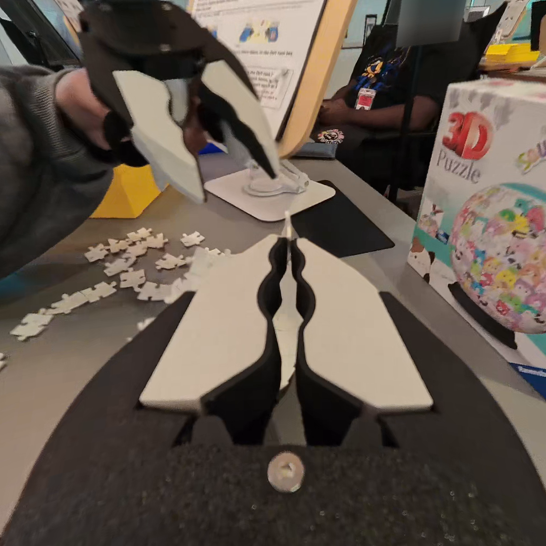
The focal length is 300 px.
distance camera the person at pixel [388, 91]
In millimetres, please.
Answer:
Estimated at 1111 millimetres.
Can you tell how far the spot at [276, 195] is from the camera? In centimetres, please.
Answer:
About 53.0 centimetres.
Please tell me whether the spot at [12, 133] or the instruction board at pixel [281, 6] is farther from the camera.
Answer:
My answer is the instruction board at pixel [281, 6].
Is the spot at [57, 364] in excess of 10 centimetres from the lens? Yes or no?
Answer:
Yes
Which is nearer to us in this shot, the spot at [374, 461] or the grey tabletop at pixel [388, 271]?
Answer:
The spot at [374, 461] is closer.
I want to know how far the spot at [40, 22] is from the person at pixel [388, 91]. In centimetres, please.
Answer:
I get 161.8 centimetres.
